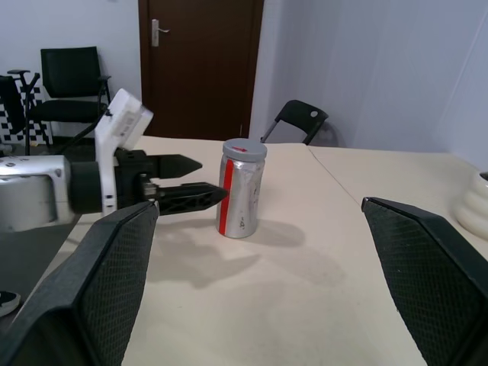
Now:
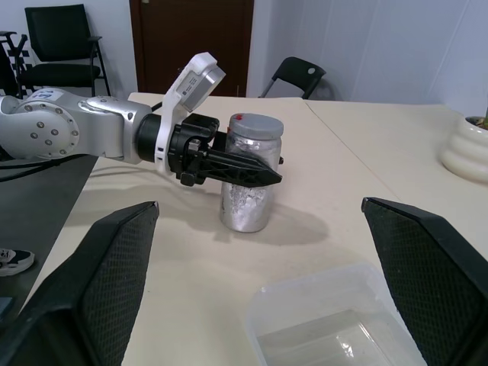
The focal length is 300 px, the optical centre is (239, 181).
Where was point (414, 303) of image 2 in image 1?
on the gripper
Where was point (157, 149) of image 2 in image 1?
moved
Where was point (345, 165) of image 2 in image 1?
[354, 219]
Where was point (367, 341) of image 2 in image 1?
out of view
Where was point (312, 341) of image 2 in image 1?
out of view
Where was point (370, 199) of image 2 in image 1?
on the gripper
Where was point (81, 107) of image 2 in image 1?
moved
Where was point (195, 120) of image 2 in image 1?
moved
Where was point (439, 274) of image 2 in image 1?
on the gripper
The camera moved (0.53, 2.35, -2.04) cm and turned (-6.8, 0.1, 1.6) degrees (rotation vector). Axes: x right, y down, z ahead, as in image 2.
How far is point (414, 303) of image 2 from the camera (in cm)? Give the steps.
Same point in image 1: it moves with the camera, so can't triangulate
Depth by eye ~ 7.4 cm
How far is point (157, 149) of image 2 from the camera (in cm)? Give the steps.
Same point in image 1: it moved, so can't triangulate
Depth by eye ~ 26.9 cm
